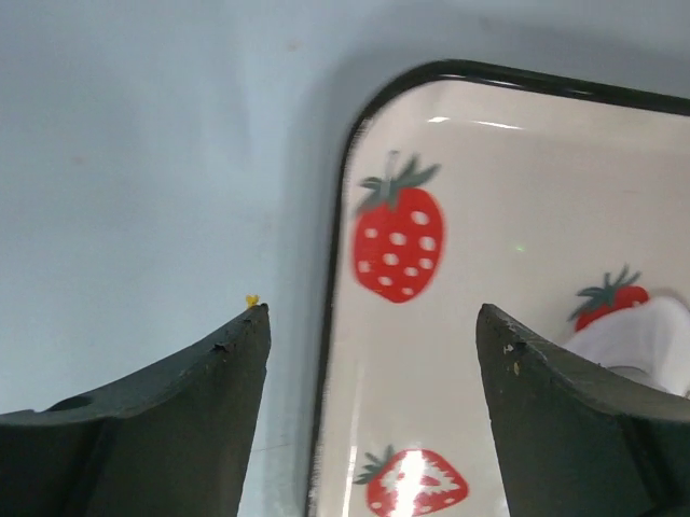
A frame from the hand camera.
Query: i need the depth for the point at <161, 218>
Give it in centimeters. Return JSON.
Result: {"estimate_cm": 17.9}
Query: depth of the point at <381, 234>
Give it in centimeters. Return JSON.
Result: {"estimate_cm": 19.4}
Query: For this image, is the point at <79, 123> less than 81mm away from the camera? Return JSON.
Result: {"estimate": false}
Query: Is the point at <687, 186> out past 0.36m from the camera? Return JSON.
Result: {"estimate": false}
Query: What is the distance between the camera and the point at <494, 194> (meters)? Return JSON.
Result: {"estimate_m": 0.198}
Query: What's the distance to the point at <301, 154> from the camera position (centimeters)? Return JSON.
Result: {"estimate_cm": 18.1}
